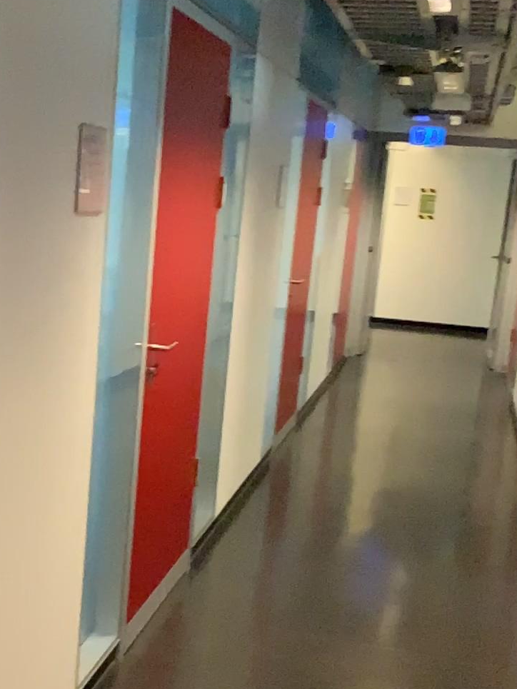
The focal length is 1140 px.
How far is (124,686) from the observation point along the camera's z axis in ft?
11.8

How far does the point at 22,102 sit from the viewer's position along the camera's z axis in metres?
2.43

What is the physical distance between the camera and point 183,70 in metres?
3.96

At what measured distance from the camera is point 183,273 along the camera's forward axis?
426 cm

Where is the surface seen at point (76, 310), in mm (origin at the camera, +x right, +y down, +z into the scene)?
(-481, -88, 2985)

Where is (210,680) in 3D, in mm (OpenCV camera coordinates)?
(-157, 1098, 3671)

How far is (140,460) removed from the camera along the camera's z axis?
3.94 metres

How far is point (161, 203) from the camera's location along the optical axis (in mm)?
3925

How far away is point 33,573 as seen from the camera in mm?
2828

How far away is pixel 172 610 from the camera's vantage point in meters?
4.25

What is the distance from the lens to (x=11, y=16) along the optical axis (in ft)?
7.60
